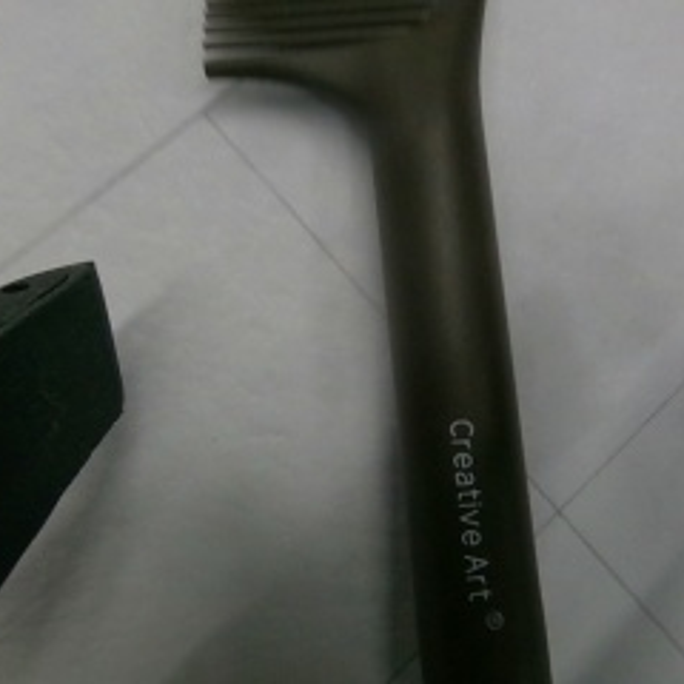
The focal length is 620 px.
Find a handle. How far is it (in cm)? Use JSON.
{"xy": [483, 631], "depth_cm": 8.7}
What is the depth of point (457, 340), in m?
0.093
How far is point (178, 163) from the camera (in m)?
0.105
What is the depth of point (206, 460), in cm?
10.2
